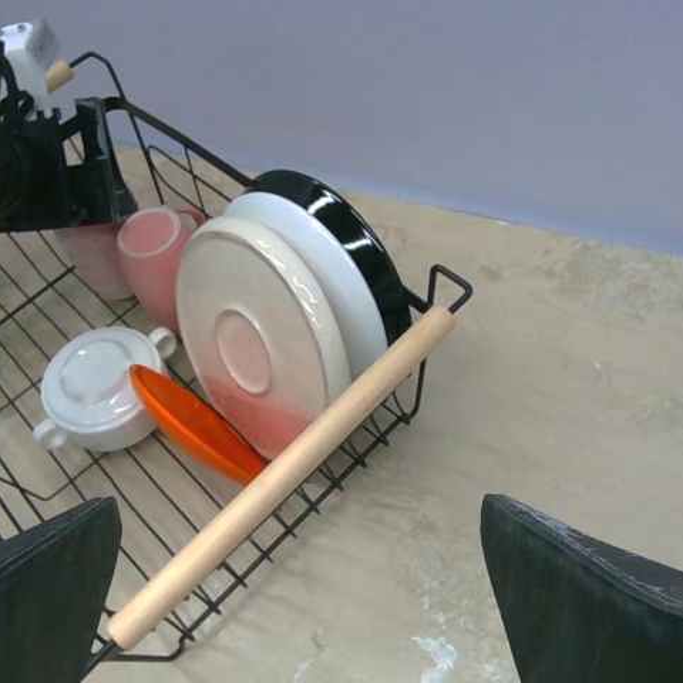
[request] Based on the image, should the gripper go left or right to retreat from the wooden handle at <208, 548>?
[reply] right
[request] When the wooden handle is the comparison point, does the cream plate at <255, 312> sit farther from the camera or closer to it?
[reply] farther
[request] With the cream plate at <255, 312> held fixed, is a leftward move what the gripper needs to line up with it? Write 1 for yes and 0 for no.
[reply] 1
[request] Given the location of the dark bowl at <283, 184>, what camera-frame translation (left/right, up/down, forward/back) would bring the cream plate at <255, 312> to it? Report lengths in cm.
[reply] right 2.1 cm; up 9.3 cm; back 0.9 cm
